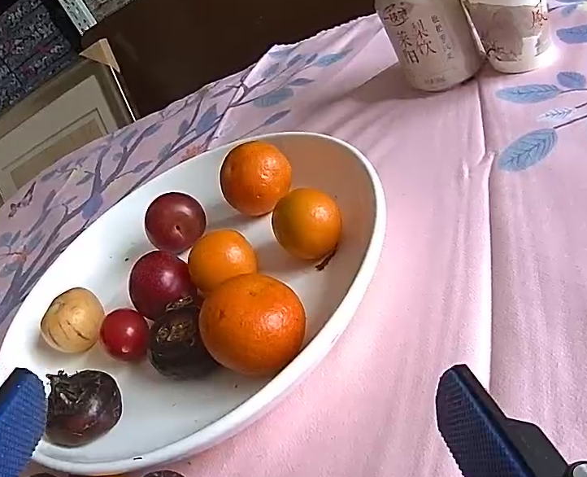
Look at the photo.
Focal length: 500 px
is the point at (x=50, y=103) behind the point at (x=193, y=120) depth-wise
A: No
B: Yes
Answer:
B
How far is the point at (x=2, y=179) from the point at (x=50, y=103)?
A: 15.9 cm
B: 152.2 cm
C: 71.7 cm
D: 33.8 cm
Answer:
D
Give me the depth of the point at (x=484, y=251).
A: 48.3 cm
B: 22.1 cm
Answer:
B
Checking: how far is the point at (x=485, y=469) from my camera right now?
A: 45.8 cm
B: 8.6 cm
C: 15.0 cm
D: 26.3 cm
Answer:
B
